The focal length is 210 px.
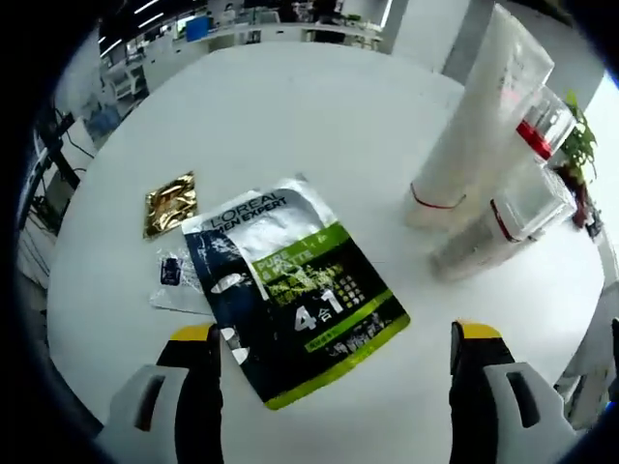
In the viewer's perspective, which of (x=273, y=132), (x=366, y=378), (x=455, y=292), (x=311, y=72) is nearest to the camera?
(x=366, y=378)

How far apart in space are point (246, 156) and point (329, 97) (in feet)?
0.60

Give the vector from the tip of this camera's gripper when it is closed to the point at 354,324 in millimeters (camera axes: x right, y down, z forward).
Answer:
(19, 7, 3)

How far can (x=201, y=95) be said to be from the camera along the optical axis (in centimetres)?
25.3

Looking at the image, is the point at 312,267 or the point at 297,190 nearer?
the point at 312,267

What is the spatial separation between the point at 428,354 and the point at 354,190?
153mm

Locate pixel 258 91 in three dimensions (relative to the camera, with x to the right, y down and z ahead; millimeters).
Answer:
(-120, -246, 262)

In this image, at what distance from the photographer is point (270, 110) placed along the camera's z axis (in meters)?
0.23

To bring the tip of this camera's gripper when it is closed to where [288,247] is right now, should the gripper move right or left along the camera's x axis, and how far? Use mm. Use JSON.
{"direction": "left", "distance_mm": 27}

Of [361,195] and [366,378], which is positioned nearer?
[366,378]

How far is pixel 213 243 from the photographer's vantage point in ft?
0.46

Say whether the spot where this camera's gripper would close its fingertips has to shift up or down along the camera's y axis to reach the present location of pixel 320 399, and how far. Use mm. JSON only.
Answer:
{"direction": "down", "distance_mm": 56}

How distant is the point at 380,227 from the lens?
0.17 meters

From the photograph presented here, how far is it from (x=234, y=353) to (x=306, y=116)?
267 mm

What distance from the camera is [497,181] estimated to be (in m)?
0.11

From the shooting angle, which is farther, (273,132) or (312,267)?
(273,132)

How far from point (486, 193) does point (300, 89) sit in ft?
1.03

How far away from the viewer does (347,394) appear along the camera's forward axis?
10.7 cm

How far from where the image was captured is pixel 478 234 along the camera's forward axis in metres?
0.10

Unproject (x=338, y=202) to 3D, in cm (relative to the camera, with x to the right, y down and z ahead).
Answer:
(0.7, -3.0, 17.4)

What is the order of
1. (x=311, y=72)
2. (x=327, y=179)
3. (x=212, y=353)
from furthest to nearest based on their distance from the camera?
1. (x=311, y=72)
2. (x=327, y=179)
3. (x=212, y=353)

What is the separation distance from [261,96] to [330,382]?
0.37 m

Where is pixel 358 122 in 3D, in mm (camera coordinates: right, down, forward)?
(38, -155, 242)

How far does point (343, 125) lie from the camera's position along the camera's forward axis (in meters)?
0.23

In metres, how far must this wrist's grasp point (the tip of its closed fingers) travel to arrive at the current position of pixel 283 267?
0.04

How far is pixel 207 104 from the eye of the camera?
0.23 meters

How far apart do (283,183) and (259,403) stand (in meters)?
0.18
